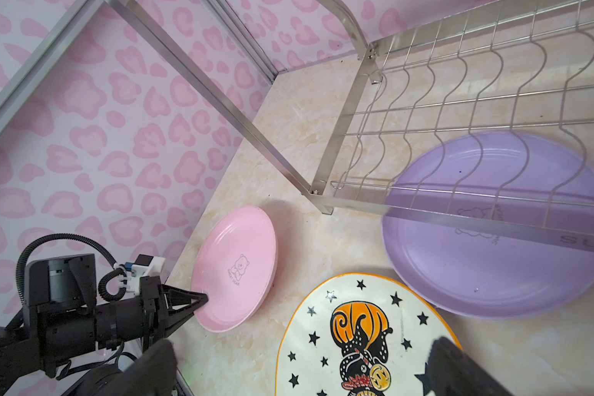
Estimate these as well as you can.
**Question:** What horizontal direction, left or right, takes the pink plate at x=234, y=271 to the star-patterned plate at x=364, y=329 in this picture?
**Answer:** Right

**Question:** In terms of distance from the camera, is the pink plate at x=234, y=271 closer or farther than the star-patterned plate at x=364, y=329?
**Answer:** Farther

